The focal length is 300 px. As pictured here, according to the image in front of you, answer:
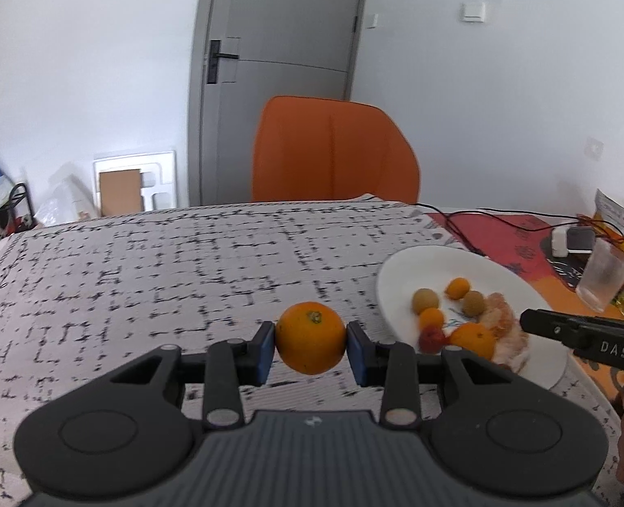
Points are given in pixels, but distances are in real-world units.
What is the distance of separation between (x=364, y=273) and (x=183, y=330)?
19.0 centimetres

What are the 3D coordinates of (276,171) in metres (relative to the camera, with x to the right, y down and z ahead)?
(-0.072, -0.168, 0.602)

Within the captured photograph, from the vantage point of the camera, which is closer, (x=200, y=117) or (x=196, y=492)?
(x=196, y=492)

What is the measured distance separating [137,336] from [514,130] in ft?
3.251

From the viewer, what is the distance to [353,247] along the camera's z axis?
361 mm

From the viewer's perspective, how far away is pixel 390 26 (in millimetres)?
1112

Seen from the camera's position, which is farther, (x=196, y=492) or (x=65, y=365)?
(x=65, y=365)

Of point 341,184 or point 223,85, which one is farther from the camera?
point 223,85

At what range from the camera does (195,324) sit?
0.737ft

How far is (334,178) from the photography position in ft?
2.459

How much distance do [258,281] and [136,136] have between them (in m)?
1.415

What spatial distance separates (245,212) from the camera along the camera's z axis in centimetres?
41.2

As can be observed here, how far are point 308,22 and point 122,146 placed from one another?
114.7 cm

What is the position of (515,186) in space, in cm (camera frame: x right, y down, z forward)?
(60.6, -20.3, 74.0)

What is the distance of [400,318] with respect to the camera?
241mm

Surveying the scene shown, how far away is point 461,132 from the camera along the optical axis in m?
0.901

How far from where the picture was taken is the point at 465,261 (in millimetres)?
313

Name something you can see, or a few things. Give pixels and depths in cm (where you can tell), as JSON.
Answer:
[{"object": "white plate", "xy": [401, 270], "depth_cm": 28.3}, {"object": "glass", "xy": [603, 276]}]
